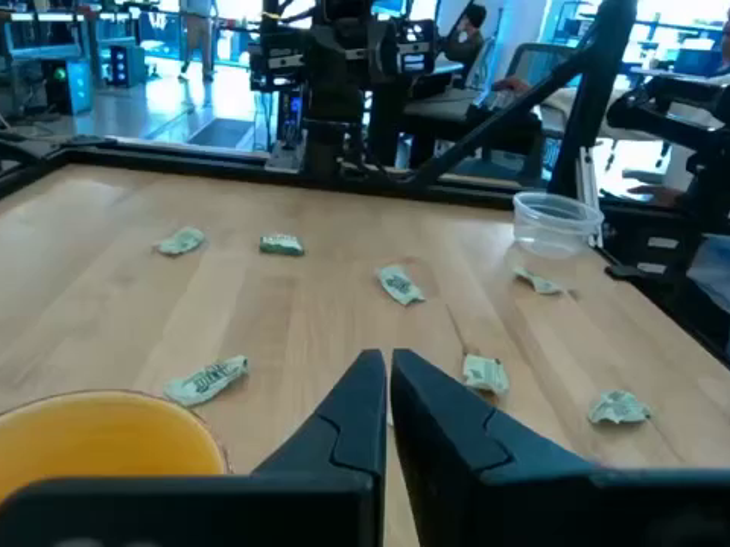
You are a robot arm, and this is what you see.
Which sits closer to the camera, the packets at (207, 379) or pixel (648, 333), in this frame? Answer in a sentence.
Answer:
Weighing the packets at (207, 379) against pixel (648, 333) for camera distance, the nearer is the packets at (207, 379).
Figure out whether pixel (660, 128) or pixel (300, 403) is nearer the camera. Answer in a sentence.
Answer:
Of the two, pixel (300, 403) and pixel (660, 128), the one nearest the camera is pixel (300, 403).
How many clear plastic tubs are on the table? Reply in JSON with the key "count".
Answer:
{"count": 1}
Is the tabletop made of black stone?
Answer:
No, it's light wood.
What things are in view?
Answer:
Several small pale green wrappers, a yellow-orange round container, a clear plastic tub, black gripper fingers, a wooden table, and an office area with people and computers behind.
